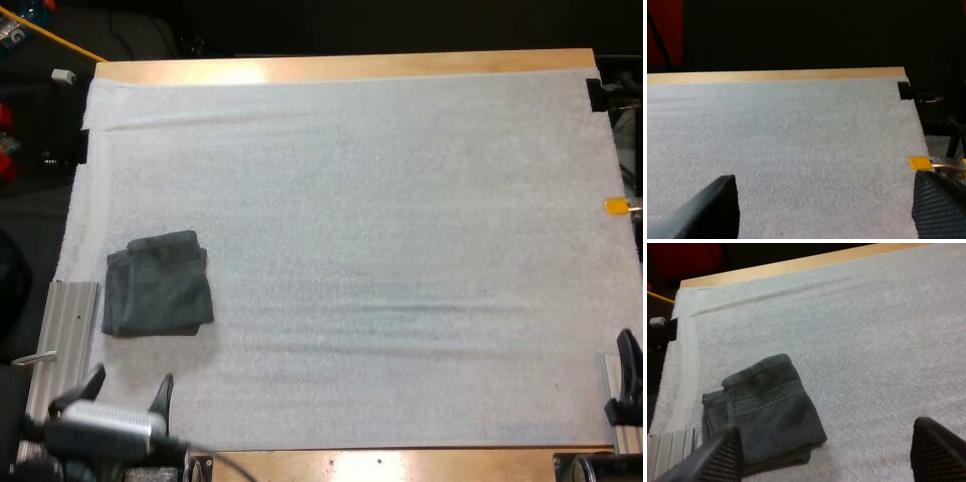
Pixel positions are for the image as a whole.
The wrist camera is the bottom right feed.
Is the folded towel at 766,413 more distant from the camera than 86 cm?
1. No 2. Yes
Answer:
1
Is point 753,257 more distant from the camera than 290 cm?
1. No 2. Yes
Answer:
1
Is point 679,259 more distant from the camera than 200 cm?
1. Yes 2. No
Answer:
2
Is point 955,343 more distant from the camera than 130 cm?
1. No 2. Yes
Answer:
1
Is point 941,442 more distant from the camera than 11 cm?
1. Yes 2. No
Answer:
2
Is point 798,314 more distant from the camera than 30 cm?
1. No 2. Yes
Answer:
2
